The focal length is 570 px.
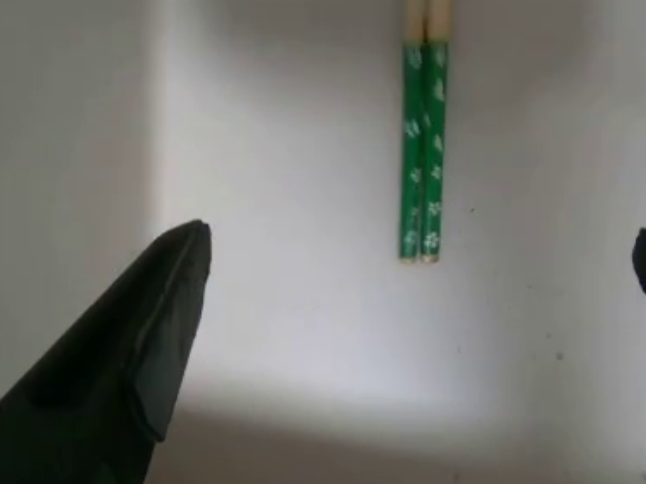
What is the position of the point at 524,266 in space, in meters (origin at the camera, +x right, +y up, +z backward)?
(0.079, -0.009, -0.214)

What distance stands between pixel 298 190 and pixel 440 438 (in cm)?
12.6

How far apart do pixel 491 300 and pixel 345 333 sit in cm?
6.3

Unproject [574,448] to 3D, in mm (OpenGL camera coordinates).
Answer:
(110, -91, -234)

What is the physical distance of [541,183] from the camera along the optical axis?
0.666ft

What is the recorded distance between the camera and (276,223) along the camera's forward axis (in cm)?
22.7

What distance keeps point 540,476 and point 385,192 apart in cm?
14.6

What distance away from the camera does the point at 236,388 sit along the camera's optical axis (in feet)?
0.837

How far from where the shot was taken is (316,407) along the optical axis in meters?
0.252

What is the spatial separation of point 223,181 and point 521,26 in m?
0.123

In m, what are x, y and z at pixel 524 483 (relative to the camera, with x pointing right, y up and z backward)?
(0.091, -0.109, -0.243)

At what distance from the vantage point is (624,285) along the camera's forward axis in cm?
20.8

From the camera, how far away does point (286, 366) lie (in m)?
0.248

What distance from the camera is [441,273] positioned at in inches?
8.74

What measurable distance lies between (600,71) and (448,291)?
0.324 feet

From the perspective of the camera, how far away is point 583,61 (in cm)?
18.7

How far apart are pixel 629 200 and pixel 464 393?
0.341 ft

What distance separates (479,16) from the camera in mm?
189
